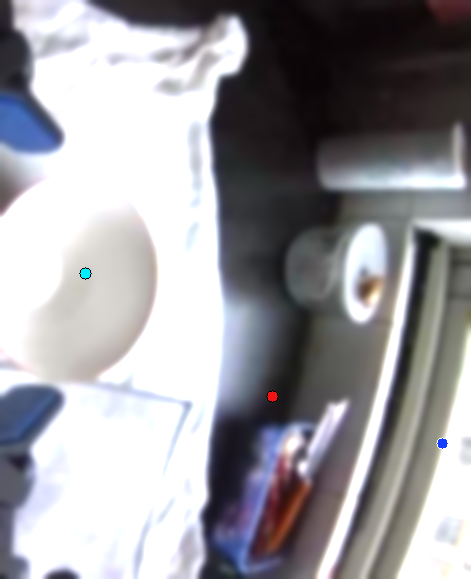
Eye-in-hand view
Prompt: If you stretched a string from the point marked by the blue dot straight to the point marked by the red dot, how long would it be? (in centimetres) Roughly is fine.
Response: 24

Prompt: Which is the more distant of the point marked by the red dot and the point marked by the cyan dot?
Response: point marked by the red dot

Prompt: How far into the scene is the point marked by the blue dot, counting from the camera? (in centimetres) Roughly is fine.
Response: 54

